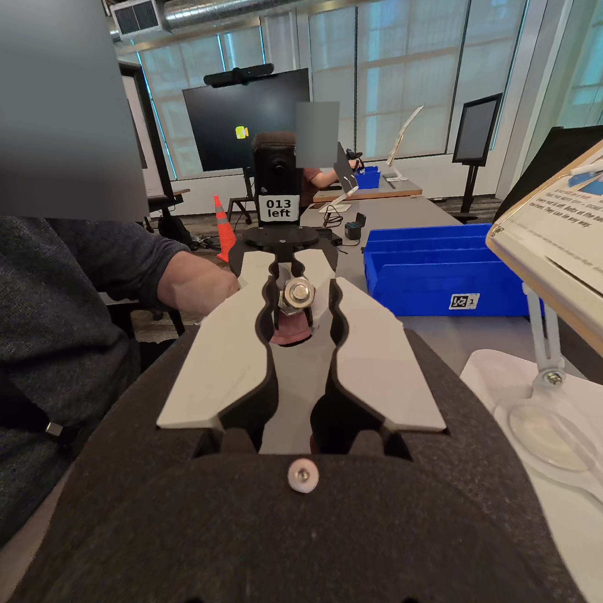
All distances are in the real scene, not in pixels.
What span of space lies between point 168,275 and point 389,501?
1.389ft

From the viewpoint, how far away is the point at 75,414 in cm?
26.8

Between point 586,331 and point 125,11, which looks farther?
point 125,11

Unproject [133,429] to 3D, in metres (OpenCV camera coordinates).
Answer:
(-0.040, 0.030, 0.060)

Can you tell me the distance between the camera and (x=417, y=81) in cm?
388.0

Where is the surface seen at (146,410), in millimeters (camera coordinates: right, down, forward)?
(-39, 27, 64)

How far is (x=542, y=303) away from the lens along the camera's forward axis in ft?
1.356

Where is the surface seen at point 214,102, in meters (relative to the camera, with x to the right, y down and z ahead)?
(-1.139, -2.590, 3.293)

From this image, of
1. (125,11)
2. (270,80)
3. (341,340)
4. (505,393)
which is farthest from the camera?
(125,11)

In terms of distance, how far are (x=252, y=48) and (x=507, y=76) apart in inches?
149.90

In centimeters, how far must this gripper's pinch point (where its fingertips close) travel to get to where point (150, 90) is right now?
618.1

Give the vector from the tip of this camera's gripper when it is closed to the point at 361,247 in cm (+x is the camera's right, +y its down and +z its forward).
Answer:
(21.6, -18.6, 78.1)

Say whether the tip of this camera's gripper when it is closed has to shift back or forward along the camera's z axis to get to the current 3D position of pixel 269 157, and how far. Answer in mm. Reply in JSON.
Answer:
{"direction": "forward", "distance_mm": 68}

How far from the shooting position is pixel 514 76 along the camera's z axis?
3.639 m

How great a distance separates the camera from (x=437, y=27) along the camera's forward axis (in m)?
3.550

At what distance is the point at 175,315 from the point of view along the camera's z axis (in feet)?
2.770

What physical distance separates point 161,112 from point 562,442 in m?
6.149

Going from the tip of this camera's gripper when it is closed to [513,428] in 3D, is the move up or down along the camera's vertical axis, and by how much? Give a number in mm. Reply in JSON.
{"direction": "down", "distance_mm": 135}

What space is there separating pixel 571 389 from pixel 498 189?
5522 millimetres

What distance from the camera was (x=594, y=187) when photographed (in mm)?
214

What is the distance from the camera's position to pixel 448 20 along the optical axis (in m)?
3.496

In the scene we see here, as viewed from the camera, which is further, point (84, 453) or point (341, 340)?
point (341, 340)

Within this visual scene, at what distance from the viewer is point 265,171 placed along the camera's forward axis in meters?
0.221

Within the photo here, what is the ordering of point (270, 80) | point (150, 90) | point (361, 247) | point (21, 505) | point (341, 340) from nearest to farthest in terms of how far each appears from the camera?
point (341, 340)
point (21, 505)
point (361, 247)
point (270, 80)
point (150, 90)

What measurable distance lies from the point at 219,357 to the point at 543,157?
63.39 inches

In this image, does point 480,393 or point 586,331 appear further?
point 480,393

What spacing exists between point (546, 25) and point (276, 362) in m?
5.635
